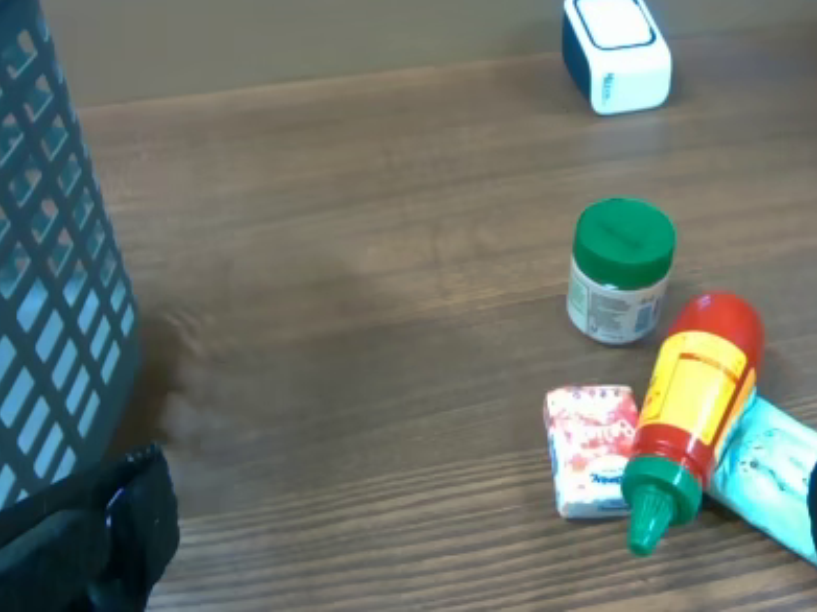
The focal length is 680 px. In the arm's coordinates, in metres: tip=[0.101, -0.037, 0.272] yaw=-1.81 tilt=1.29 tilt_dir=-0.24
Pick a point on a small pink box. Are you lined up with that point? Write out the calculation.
Small pink box: at (588, 412)
Where the gripper would land if lowered vertically: below the image
Gap right in the image ≈ 0.052 m
Gap up in the image ≈ 0.187 m
Image right, in the arm's axes = (cos(yaw), sin(yaw)) = (cos(-1.81), sin(-1.81)) = (-0.237, -0.972)
Image up, in the arm's axes = (-sin(yaw), cos(yaw)) = (0.972, -0.237)
Move = gap right · image right + gap up · image up = 0.052 · (-0.237, -0.972) + 0.187 · (0.972, -0.237) = (0.169, -0.095) m
Goal = tip + move = (0.101, -0.037) + (0.169, -0.095) = (0.270, -0.132) m
Length of the move = √(0.169² + (-0.095)²) = 0.194 m
Lined up (within 0.02 m)? 0.194 ≥ 0.02, so no
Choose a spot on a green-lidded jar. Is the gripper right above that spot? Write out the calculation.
Green-lidded jar: at (623, 243)
Where the gripper would land if lowered vertically: below the image
Gap right in the image ≈ 0.078 m
Gap up in the image ≈ 0.276 m
Image right, in the arm's axes = (cos(yaw), sin(yaw)) = (cos(-1.81), sin(-1.81)) = (-0.237, -0.972)
Image up, in the arm's axes = (-sin(yaw), cos(yaw)) = (0.972, -0.237)
Move = gap right · image right + gap up · image up = 0.078 · (-0.237, -0.972) + 0.276 · (0.972, -0.237) = (0.250, -0.141) m
Goal = tip + move = (0.101, -0.037) + (0.250, -0.141) = (0.351, -0.178) m
Length of the move = √(0.250² + (-0.141)²) = 0.287 m
Lined up (within 0.02 m)? 0.287 ≥ 0.02, so no
